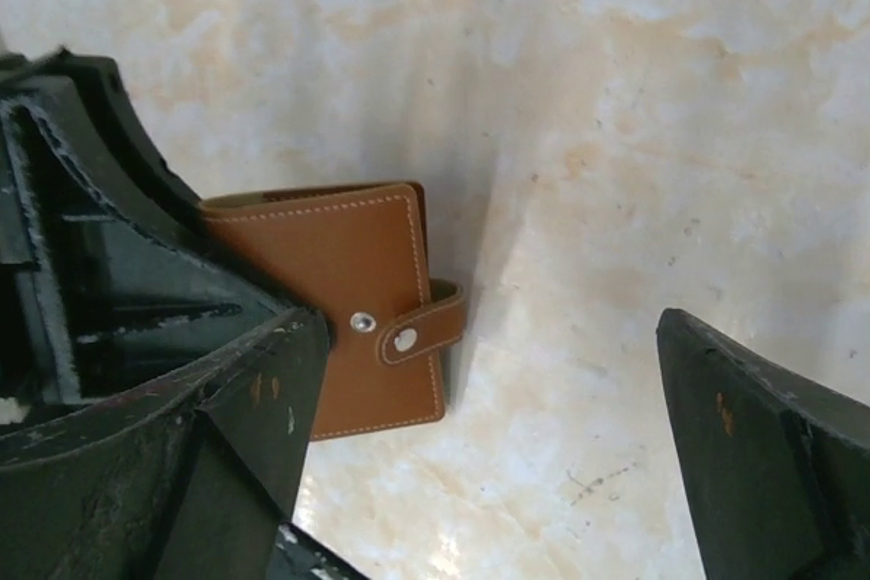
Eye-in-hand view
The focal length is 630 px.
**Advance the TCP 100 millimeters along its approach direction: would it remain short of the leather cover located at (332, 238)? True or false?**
False

